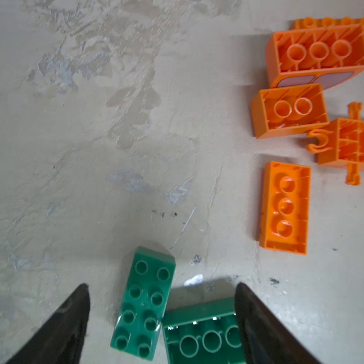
(1) What's the biggest dimension of the upturned brick at pixel (x=285, y=208)?
Solution: approximately 64 mm
(2) depth of the studs-up green brick at pixel (x=143, y=302)
Solution: approximately 146 mm
